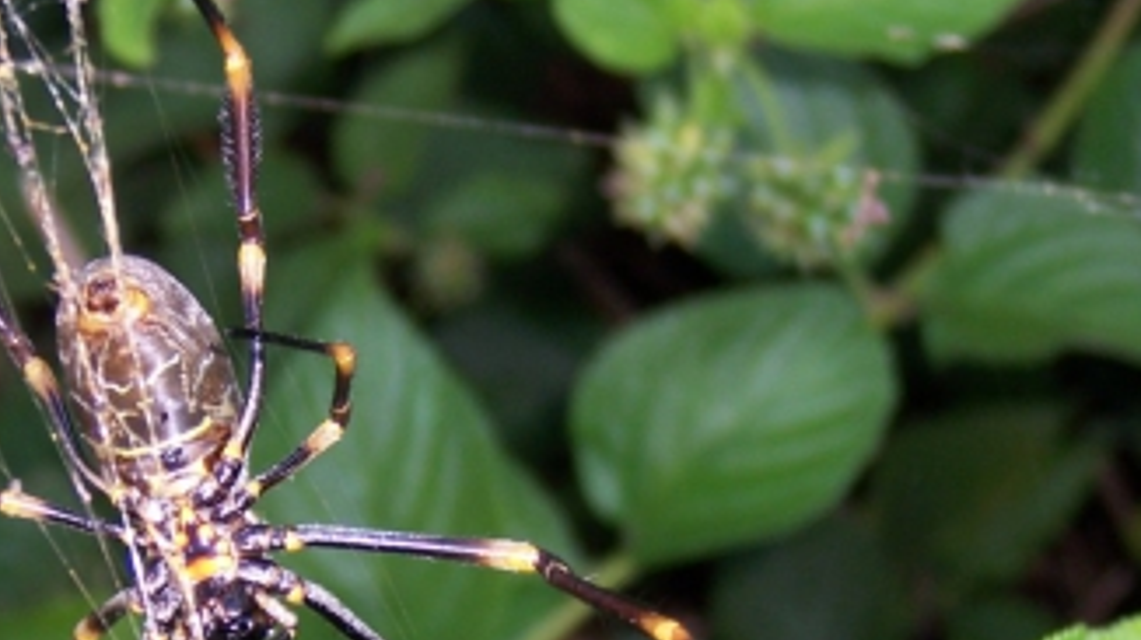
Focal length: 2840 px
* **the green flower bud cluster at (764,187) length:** 2.9 cm
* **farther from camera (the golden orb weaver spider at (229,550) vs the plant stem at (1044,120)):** the plant stem
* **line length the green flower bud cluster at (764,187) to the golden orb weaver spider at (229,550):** 7.5 cm
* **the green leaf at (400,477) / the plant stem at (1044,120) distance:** 8.5 cm
